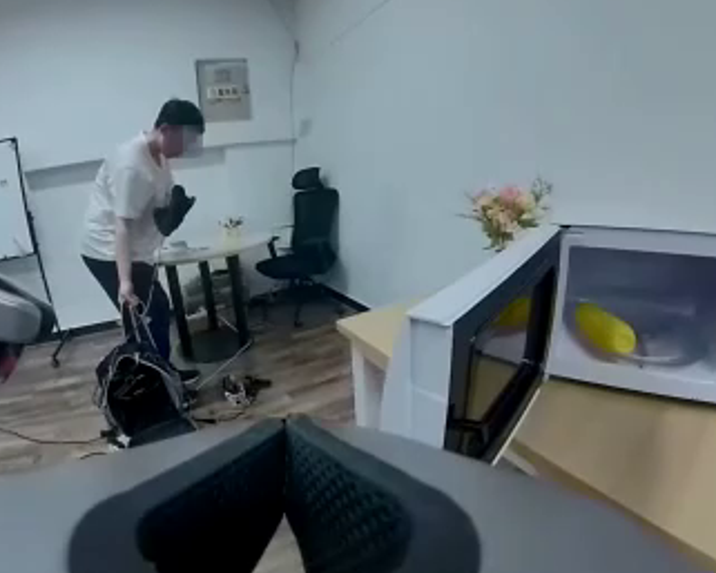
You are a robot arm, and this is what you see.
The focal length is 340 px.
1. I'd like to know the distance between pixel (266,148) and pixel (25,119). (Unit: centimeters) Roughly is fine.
209 centimeters.
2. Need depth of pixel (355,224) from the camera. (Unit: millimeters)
2590 millimeters.
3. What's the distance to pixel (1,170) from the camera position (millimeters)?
1533 millimeters.
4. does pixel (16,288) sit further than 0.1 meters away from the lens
Yep.
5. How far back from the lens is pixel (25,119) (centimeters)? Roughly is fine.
160 centimeters.
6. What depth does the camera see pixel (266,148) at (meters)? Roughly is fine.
2.84 meters.
